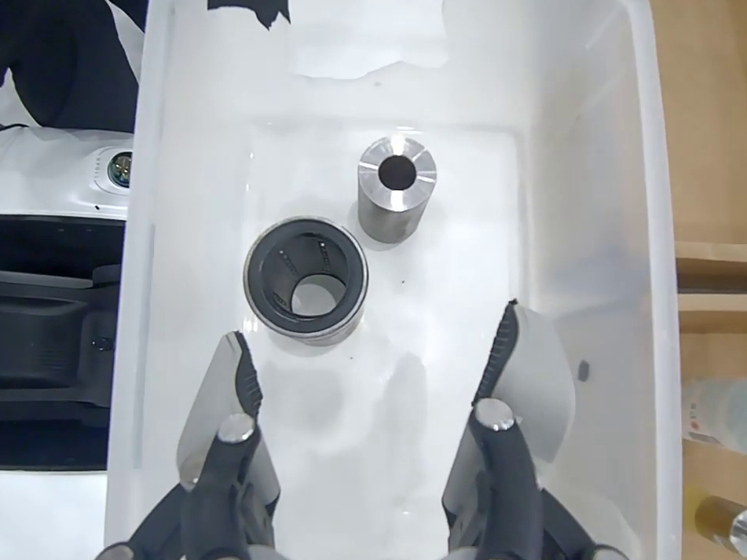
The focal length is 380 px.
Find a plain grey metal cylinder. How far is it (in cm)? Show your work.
Position in the image: (397, 173)
Opposite edges: (358, 174), (427, 203)
Size in pixels = √((427 - 358)² + (203 - 174)²) = 75 px
Physical size ≈ 3.6 cm
Depth = focal length · physical size / size in pixels = 380 · 3.6 / 75 = 18.2 cm
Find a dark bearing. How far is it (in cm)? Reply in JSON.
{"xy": [300, 257], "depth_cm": 17.6}
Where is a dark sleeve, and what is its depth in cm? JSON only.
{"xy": [38, 38], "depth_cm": 35.6}
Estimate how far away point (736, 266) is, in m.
0.167
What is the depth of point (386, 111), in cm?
22.3
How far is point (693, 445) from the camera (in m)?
0.218
